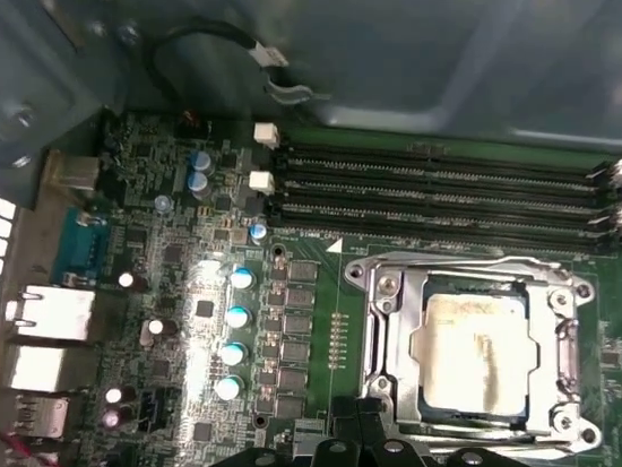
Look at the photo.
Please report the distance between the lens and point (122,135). 19.6 cm
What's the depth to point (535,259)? 18.0 cm
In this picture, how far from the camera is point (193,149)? 19.5 cm
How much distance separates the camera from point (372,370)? 16.9 cm
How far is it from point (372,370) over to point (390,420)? 1.9 cm
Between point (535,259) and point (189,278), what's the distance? 14.1 cm
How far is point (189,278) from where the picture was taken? 18.1 cm
